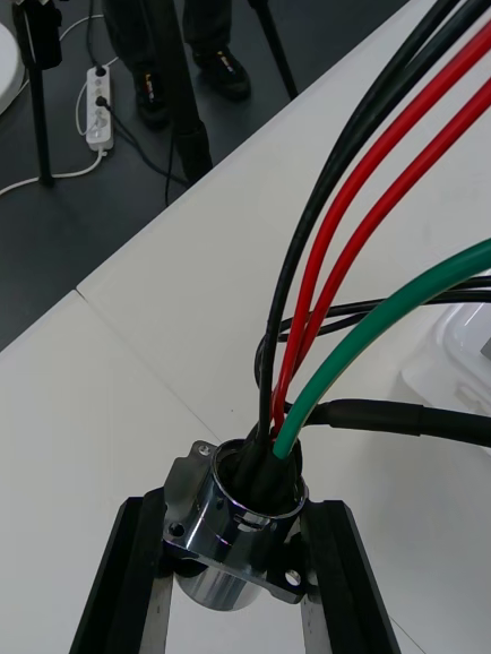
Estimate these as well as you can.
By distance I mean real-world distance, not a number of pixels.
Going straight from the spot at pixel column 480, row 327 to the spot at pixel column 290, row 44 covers 139.8 centimetres.
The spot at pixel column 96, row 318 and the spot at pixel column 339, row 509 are 33.5 centimetres apart.
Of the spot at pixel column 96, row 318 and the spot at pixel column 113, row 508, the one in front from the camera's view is the spot at pixel column 113, row 508.
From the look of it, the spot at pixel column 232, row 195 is 42.4 centimetres from the camera.
